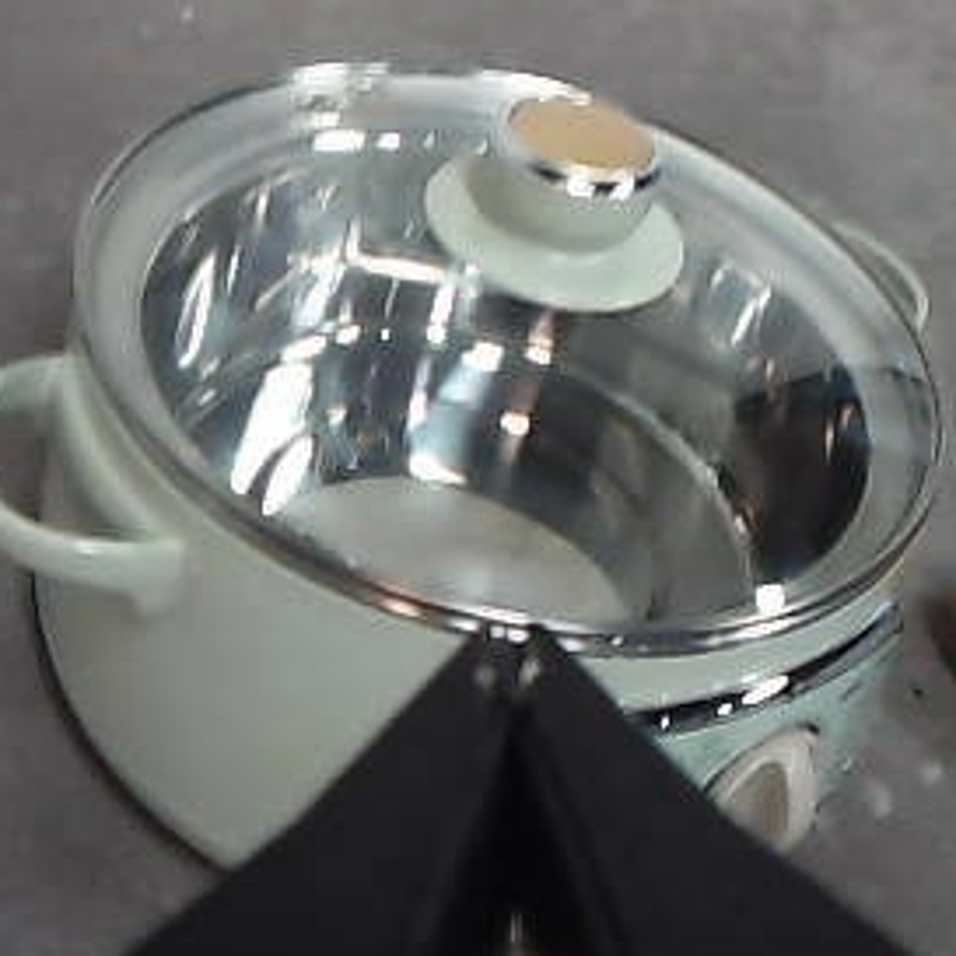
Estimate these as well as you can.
<question>In a mirror-image copy of the picture, is the pot handle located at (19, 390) farther left than the lid?
(a) yes (b) no</question>
<answer>(b) no</answer>
<question>From the point of view of a person staring straight into this camera, is the pot handle toward their right or left?
(a) left (b) right</question>
<answer>(b) right</answer>
